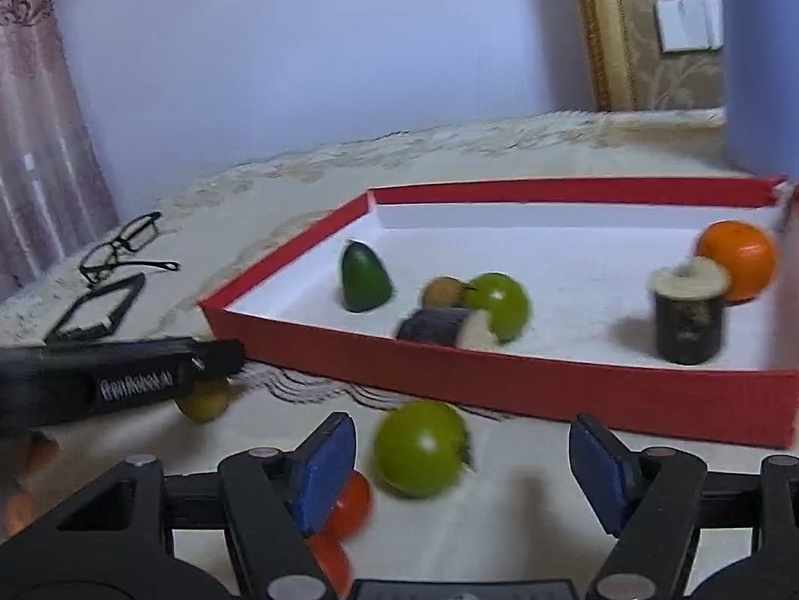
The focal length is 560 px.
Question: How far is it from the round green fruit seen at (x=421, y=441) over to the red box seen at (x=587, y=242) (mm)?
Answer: About 205 mm.

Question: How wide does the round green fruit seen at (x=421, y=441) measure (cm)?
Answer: About 3.2 cm.

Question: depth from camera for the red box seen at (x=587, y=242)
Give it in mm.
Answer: About 348 mm.

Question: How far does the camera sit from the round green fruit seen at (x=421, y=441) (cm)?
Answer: About 18.5 cm.

